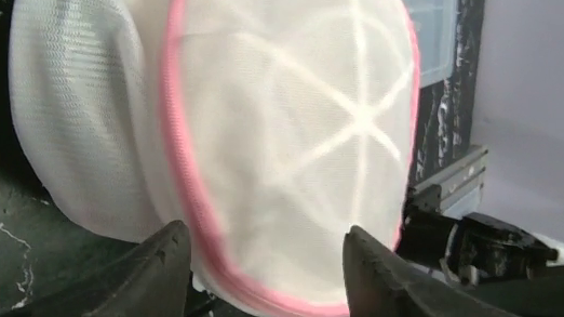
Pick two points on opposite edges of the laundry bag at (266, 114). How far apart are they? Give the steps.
True size ≈ 16.7 cm
Endpoints: (11, 94), (414, 126)
Size in the image = sqrt((414 - 11)^2 + (126 - 94)^2) = 404 px
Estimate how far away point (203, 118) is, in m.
0.151
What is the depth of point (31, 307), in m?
0.080
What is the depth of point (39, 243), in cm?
22.1
